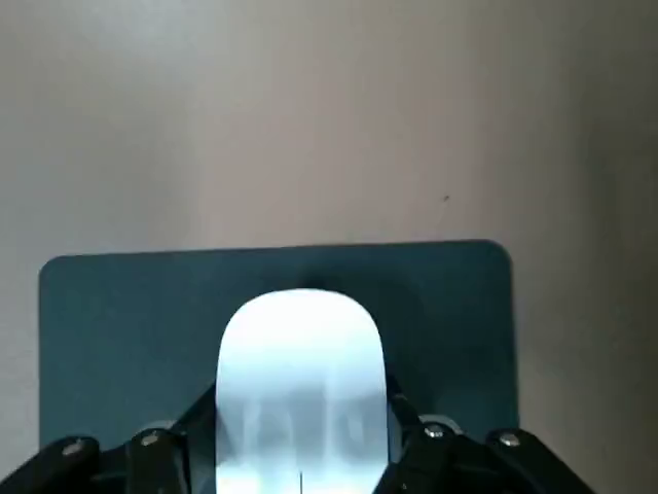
Which one is deeper in the image, the point at <152, 322> or the white mouse at <300, 391>?
The point at <152, 322>

How far is it from the white mouse at <300, 391> over to the point at <222, 323>? Don't use digits.
Six centimetres

In three-dimensional space, how far apart are the point at <551, 135> and the point at <220, 381>? Don't use digits.
Sixteen centimetres

